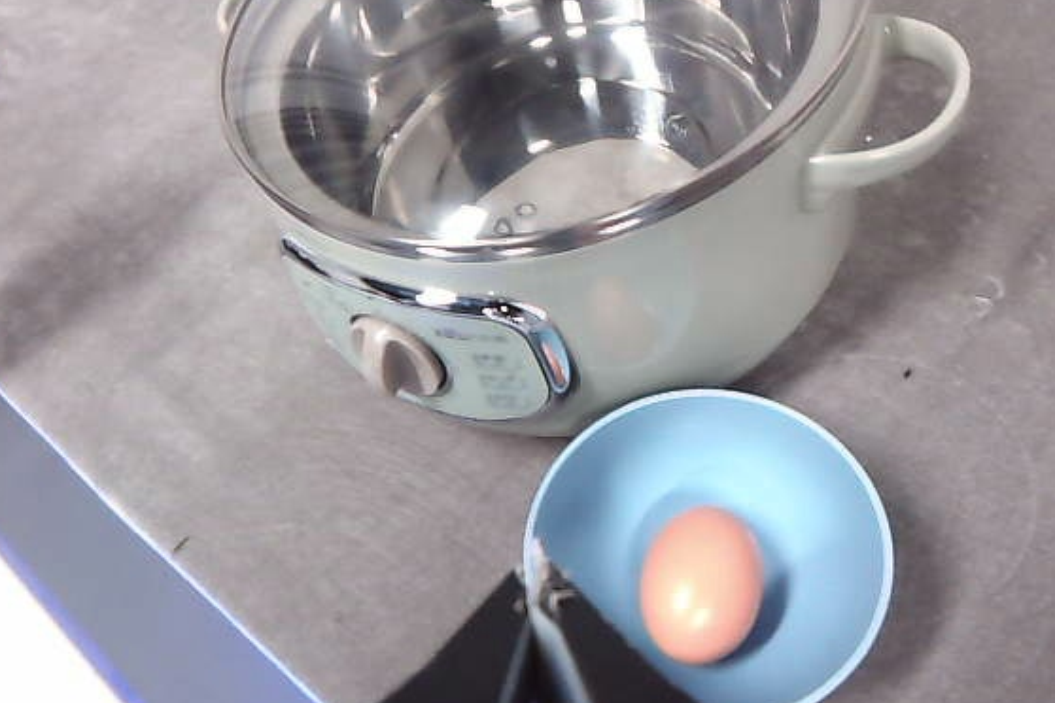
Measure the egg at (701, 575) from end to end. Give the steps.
Real span ≈ 5.6 cm
Endpoints: (701, 507), (701, 664)
Span in the image = 664 - 507 = 157 px
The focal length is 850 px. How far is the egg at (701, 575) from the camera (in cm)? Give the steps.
Distance = focal length * real span / span in the image = 850 * 5.6 / 157 = 30.3 cm
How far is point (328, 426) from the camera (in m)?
0.408
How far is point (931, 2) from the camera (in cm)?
46.3
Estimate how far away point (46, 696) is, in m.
0.411
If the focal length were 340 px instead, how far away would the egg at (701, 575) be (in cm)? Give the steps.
Distance = focal length * real span / span in the image = 340 * 5.6 / 157 = 12.1 cm
